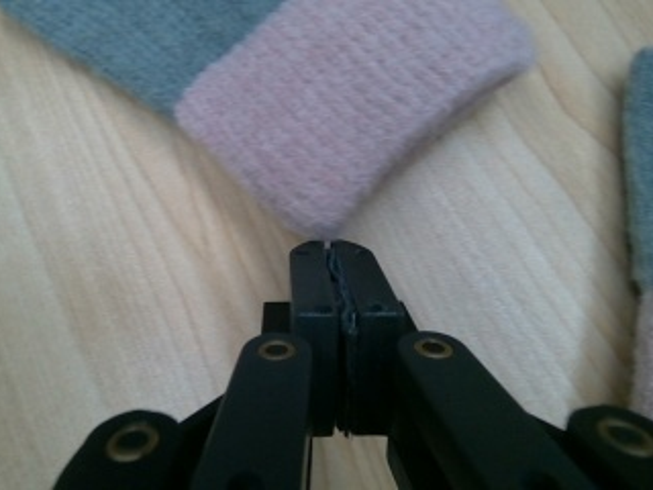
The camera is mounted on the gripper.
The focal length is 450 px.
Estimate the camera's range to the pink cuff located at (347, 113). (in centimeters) 11.2 cm
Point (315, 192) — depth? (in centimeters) 11.0 cm
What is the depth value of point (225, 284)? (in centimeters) 11.2 cm
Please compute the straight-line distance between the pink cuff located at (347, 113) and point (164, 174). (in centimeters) 5.1 cm
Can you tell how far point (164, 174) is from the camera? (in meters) 0.115 m
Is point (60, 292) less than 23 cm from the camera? yes
